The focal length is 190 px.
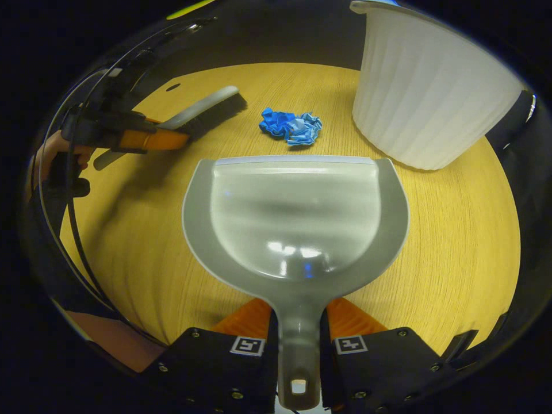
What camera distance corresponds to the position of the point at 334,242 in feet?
0.494

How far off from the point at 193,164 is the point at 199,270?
6.37 inches

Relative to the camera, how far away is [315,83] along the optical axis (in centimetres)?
30.8

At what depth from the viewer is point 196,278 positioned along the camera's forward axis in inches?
6.98

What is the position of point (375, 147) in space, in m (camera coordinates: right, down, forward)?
(0.132, -0.096, 0.223)

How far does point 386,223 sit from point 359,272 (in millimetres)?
54

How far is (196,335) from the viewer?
0.213 feet

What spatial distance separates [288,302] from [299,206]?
0.304ft

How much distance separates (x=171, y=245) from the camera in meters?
0.197

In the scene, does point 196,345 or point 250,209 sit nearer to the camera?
point 196,345

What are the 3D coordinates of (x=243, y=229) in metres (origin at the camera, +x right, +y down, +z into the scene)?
(-0.028, 0.021, 0.163)

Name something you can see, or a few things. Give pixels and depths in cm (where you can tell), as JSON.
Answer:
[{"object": "crumpled blue paper ball", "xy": [291, 126]}, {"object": "grey dustpan", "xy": [296, 218], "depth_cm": 16.3}, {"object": "broom", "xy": [203, 109]}, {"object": "white garbage bin", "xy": [423, 92]}]

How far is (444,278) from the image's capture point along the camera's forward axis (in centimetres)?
13.5

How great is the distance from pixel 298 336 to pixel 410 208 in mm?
191

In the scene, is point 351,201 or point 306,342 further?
point 351,201

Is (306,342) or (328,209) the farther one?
(328,209)

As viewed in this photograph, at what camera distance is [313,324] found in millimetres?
91

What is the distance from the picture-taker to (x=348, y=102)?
0.893 ft
